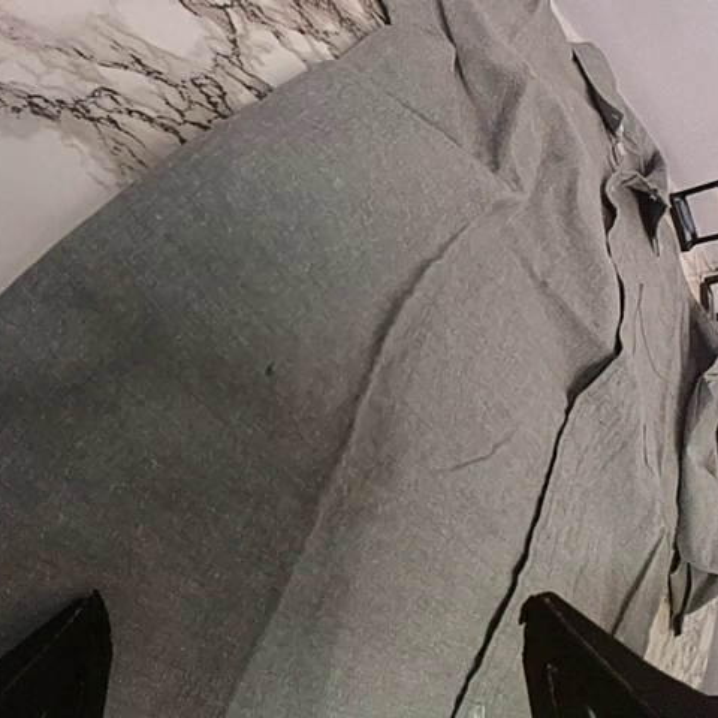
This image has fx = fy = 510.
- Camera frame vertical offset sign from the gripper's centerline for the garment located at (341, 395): up
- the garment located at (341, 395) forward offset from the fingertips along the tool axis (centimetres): 6.1
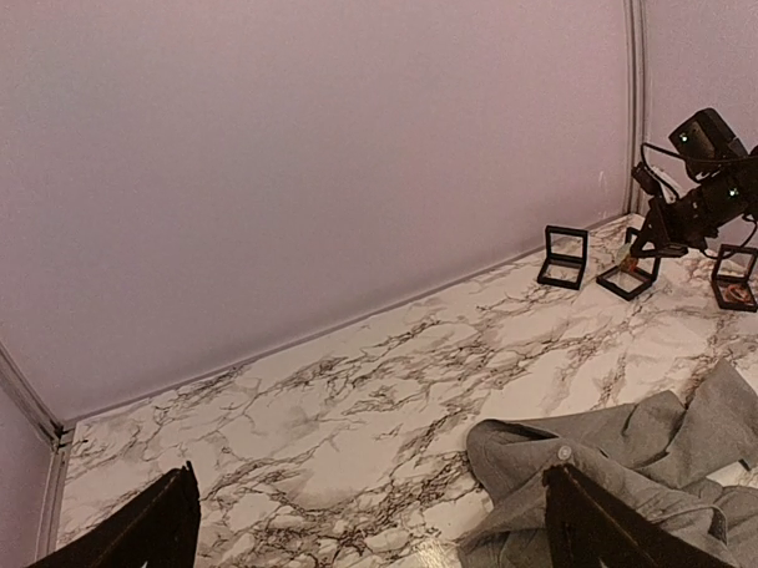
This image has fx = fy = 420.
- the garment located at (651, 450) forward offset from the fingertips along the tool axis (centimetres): 16.3
